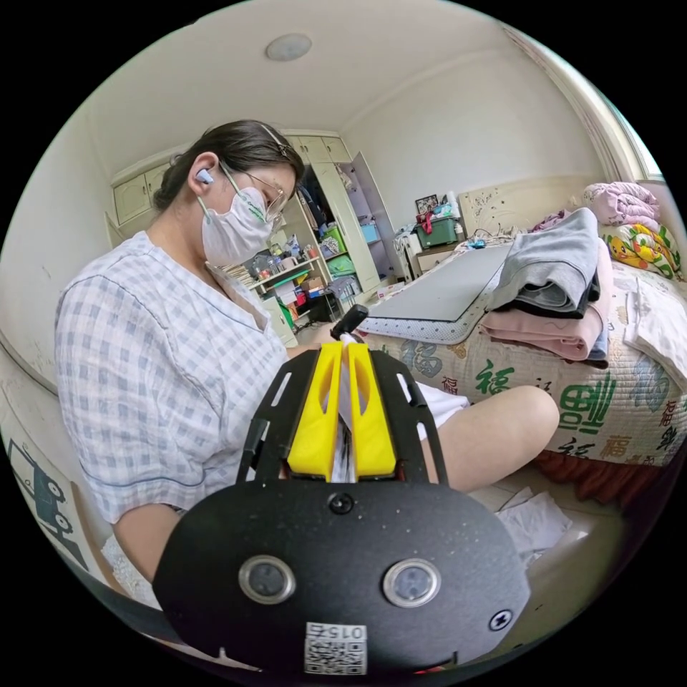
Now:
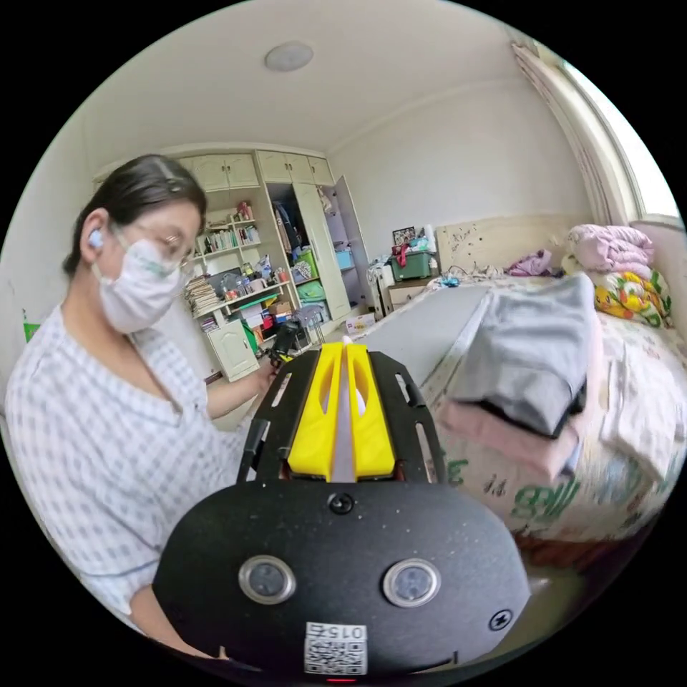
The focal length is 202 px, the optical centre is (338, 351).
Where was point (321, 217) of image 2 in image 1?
[343, 194]
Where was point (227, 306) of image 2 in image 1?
[262, 285]
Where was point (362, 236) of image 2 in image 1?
[385, 208]
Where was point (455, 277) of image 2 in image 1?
[481, 239]
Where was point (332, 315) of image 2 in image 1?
[363, 287]
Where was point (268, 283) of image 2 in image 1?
[299, 260]
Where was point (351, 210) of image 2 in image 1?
[372, 184]
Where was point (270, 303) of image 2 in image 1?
[301, 280]
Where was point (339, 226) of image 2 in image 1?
[361, 201]
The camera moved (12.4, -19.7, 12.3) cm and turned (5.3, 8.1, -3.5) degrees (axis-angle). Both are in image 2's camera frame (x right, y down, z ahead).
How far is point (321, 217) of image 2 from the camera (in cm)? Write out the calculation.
Same point in image 1: (343, 194)
Lens distortion: too large to triangulate
Estimated depth ≈ 378.6 cm
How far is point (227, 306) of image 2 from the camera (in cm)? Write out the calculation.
Same point in image 1: (262, 285)
Lens distortion: too large to triangulate
Estimated depth ≈ 294.5 cm
